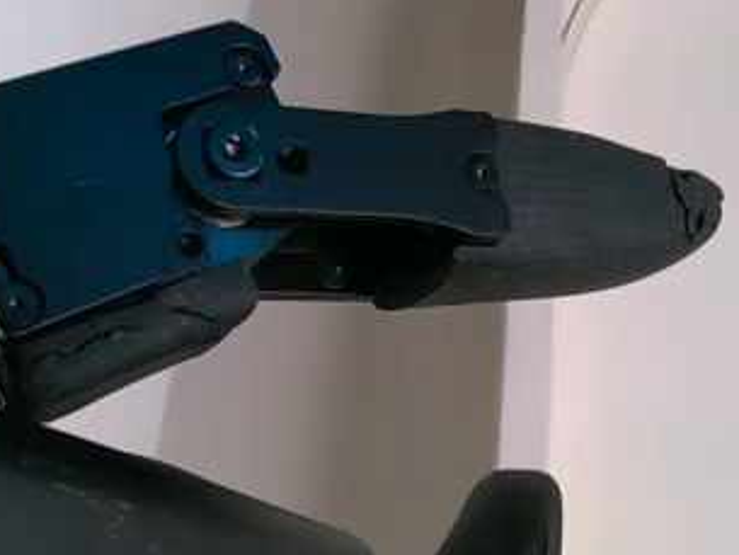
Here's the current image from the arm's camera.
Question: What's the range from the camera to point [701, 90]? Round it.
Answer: ~0.81 meters

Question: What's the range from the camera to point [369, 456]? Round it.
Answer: ~0.68 meters

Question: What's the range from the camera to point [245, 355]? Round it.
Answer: ~0.72 meters

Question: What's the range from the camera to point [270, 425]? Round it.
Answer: ~0.70 meters

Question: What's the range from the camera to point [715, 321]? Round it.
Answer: ~0.74 meters

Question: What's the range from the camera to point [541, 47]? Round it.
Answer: ~0.71 meters

